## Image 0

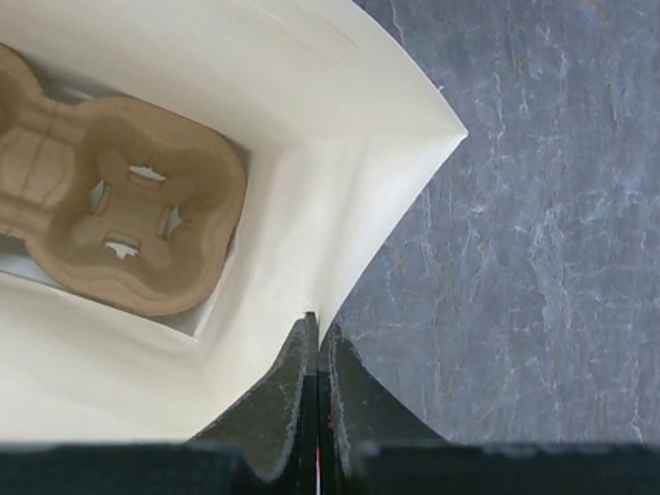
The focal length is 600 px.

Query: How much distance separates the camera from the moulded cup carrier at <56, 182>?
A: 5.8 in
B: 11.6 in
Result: B
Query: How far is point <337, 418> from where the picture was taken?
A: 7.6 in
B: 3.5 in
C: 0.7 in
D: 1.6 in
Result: B
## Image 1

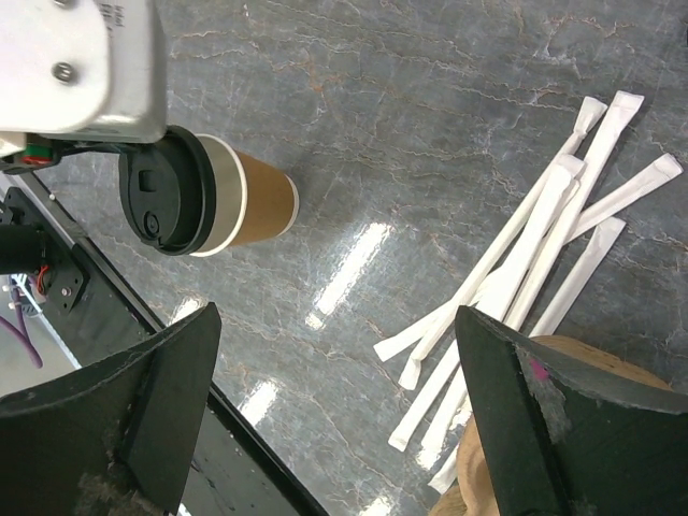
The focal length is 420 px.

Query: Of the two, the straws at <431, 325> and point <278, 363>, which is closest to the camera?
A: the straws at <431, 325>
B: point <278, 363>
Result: A
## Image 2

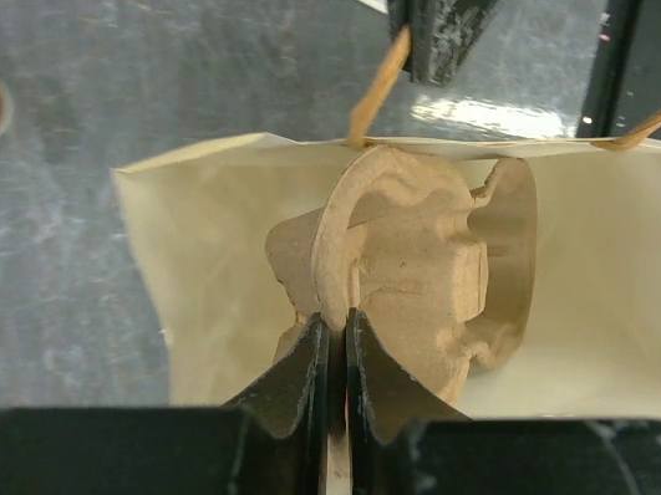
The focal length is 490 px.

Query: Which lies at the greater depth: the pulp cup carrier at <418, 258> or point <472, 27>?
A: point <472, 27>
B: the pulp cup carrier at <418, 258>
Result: B
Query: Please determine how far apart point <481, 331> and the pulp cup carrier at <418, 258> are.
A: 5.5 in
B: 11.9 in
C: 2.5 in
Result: C
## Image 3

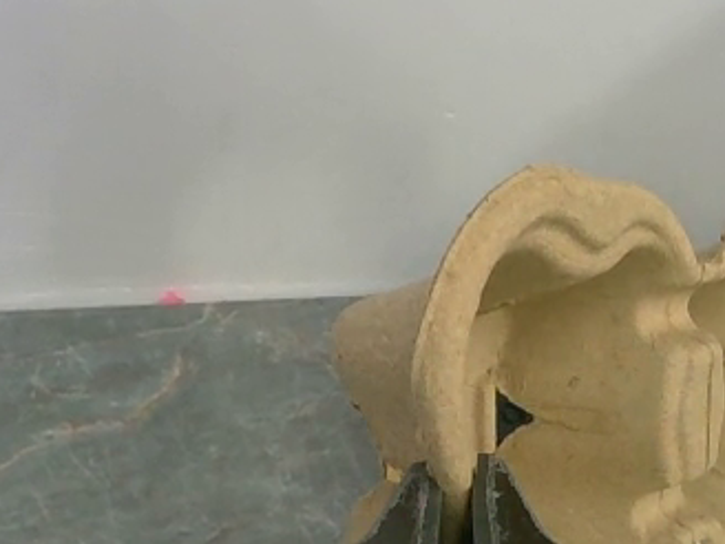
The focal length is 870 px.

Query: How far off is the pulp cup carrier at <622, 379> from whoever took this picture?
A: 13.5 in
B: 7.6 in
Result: B
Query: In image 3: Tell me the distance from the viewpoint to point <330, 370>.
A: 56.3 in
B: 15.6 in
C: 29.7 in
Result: C
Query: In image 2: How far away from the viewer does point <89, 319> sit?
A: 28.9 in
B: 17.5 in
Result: B
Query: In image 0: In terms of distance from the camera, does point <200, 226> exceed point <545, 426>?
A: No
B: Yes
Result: A
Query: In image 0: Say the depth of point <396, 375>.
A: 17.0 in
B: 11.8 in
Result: A
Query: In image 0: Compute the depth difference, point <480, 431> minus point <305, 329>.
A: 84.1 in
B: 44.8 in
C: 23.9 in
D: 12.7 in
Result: D
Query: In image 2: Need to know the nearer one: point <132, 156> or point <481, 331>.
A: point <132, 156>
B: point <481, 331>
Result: B
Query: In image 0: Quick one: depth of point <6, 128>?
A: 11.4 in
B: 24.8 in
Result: A
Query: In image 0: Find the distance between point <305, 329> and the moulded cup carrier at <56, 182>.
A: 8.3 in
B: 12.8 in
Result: A
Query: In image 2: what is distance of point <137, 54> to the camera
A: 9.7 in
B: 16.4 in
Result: B
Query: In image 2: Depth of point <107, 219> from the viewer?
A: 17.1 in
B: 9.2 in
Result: A
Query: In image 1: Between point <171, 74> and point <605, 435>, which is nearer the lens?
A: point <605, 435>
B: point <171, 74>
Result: A
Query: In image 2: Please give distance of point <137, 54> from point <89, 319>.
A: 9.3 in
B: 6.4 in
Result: A
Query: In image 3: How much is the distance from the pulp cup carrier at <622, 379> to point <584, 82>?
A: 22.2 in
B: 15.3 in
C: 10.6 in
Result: A
